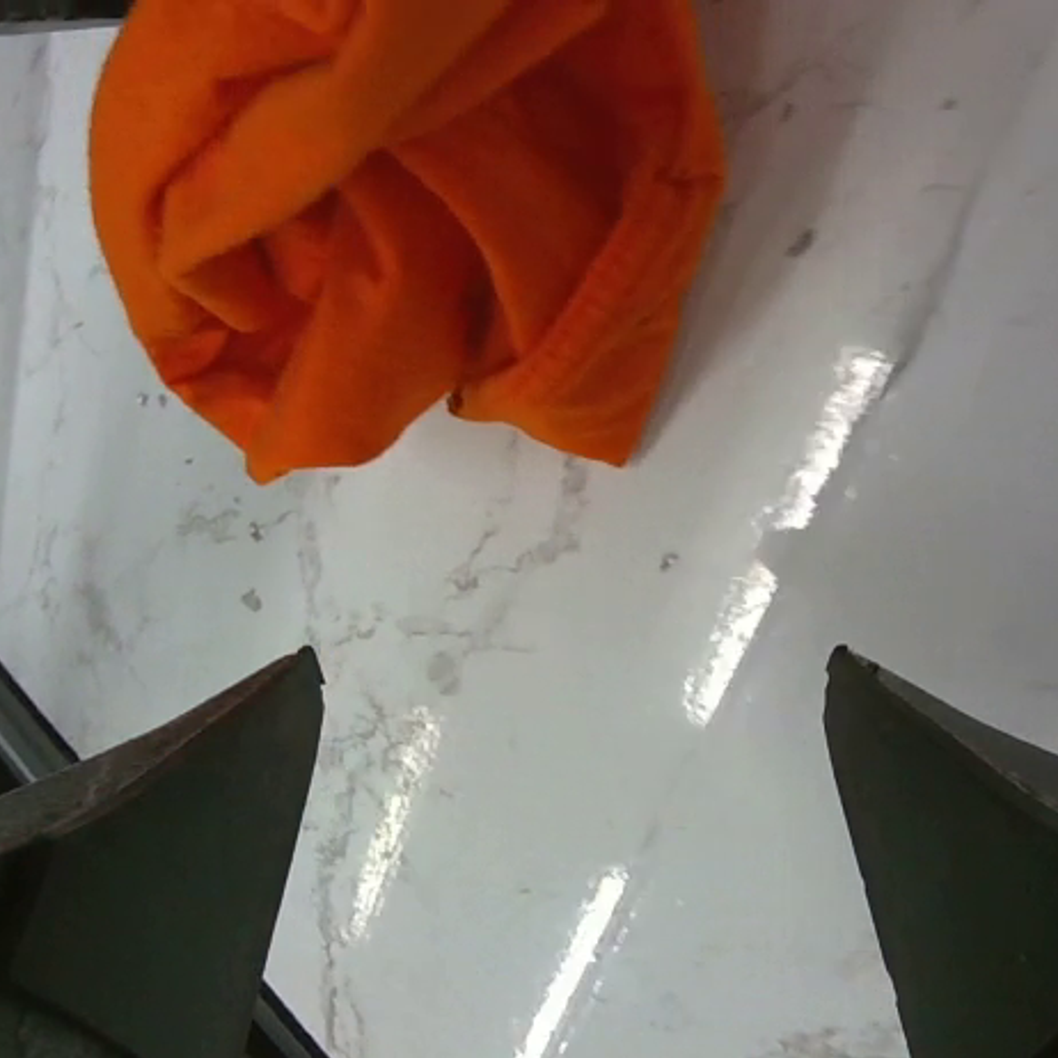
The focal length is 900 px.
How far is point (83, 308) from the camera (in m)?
0.360
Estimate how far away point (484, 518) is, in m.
0.252
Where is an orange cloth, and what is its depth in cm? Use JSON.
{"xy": [374, 207], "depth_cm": 16.2}
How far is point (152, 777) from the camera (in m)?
0.093
